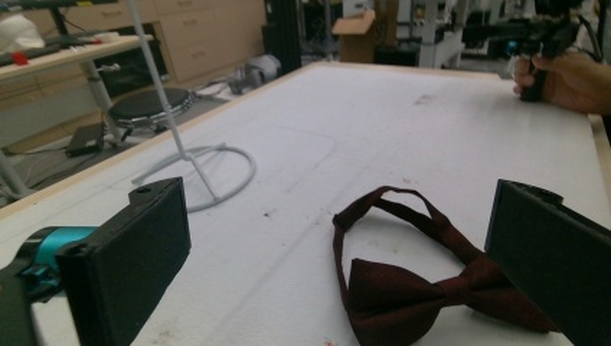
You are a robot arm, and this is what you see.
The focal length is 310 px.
Q: Which is further into the scene, the spot at pixel (216,51) or the spot at pixel (590,211)?
A: the spot at pixel (216,51)
Q: Find the distance between the spot at pixel (42,325) and the camera. (Unit: cm)
A: 21.4 cm
Q: How much larger is the depth of the spot at pixel (206,211) than that of the spot at pixel (239,247)? (Unit: cm)
A: 4.6 cm
Q: I'm checking: the spot at pixel (2,98) further than 380 cm from the camera?
A: no
